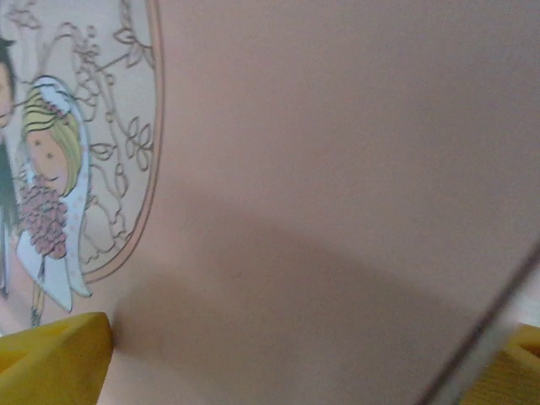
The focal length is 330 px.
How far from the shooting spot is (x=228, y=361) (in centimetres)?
7.5

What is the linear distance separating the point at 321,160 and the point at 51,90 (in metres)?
0.079

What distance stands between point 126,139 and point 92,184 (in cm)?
1.9

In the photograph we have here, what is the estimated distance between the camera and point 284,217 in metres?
0.062

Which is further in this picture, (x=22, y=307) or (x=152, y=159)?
(x=22, y=307)

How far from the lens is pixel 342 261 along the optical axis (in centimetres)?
5.9

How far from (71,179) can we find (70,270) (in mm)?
29

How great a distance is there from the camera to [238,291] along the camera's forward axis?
70 millimetres

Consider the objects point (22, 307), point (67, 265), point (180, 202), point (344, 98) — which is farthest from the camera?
point (22, 307)

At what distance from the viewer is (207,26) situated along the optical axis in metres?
0.062

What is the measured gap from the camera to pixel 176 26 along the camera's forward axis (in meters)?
0.066

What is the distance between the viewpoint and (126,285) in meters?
0.088

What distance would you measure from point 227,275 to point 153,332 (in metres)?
0.032

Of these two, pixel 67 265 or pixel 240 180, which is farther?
pixel 67 265

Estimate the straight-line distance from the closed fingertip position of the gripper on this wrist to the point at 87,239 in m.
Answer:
0.058

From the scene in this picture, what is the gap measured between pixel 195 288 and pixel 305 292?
27 millimetres

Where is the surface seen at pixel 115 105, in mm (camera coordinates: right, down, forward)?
(-36, -23, 78)

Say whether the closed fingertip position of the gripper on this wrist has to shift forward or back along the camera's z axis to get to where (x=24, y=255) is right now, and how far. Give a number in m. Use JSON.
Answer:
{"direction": "forward", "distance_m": 0.022}

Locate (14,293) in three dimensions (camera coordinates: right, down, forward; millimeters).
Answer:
(-95, 34, 124)

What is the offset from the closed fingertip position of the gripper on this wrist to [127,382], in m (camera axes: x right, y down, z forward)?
(-0.042, 0.018, 0.004)

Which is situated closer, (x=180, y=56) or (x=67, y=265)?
(x=180, y=56)

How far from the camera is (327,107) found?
5.5 centimetres

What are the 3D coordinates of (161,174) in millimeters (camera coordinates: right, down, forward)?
(-23, -7, 74)

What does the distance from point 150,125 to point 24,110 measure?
5.4 cm

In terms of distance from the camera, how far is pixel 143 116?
74mm

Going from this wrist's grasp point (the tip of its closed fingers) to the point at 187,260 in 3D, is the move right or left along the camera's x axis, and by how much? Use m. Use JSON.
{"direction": "left", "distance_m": 0.019}

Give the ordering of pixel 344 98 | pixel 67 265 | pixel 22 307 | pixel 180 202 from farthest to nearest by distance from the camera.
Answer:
pixel 22 307 > pixel 67 265 > pixel 180 202 > pixel 344 98
